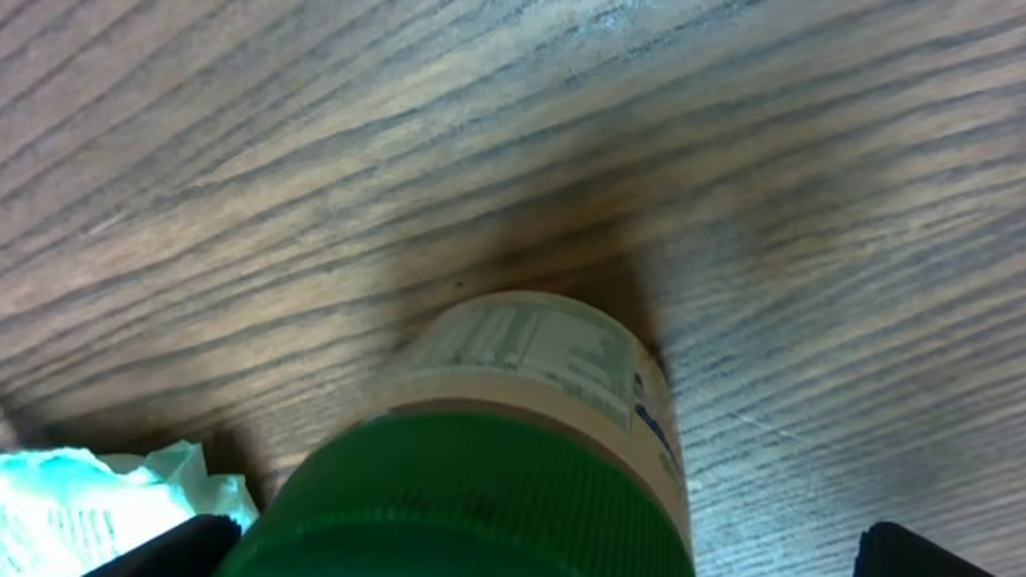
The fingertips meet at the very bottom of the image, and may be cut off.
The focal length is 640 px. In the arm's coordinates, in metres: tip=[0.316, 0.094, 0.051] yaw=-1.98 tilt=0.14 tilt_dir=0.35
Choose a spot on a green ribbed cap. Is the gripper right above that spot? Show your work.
Green ribbed cap: at (459, 548)
Going straight down, the gripper lands at: (577, 383)
Error right in the picture ≈ -0.007 m
Error up in the picture ≈ 0.020 m (as if seen from straight overhead; perspective puts the point's pixel below the landing spot)
Picture right, in the arm's axes = (cos(yaw), sin(yaw)) = (cos(-1.98), sin(-1.98)) = (-0.398, -0.917)
Picture up, in the arm's axes = (-sin(yaw), cos(yaw)) = (0.917, -0.398)
Move = error right * picture right + error up * picture up = -0.007 * (-0.398, -0.917) + 0.020 * (0.917, -0.398) = (0.021, -0.002) m
New position = tip + move = (0.316, 0.094) + (0.021, -0.002) = (0.337, 0.092) m
Distance to move = sqrt(0.021^2 + (-0.002)^2) = 0.021 m
Lined up (within 0.02 m)? 0.021 >= 0.02, so no
